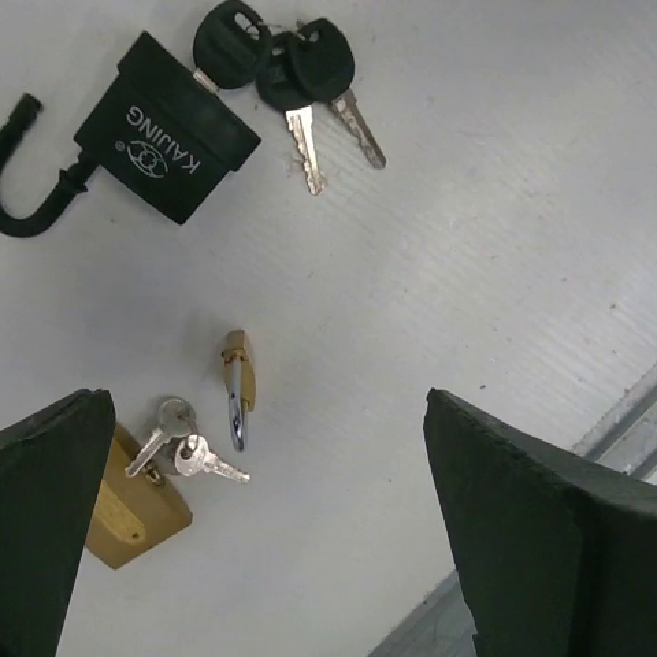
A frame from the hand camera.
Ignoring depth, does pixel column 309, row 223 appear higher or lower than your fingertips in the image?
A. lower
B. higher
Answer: B
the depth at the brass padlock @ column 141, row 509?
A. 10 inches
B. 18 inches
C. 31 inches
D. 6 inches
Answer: A
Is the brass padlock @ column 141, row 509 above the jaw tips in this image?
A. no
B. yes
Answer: A
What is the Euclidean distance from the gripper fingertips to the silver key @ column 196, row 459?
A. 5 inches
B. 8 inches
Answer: A
